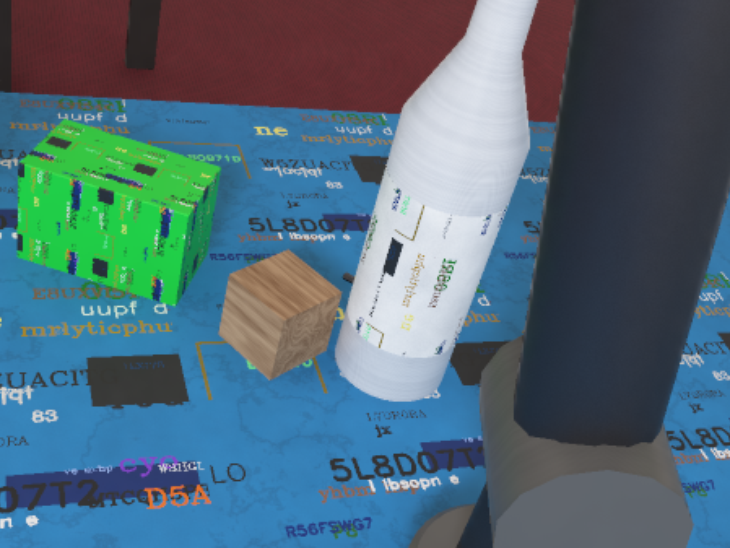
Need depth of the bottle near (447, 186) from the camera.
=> Depth: 54.3 cm.
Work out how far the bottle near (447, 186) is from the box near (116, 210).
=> Somewhere around 22.2 cm.
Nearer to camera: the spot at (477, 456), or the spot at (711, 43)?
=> The spot at (711, 43) is closest.
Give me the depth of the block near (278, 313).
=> The block near (278, 313) sits about 60.6 cm away.
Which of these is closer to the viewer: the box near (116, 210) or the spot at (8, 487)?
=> The spot at (8, 487) is the nearer one.
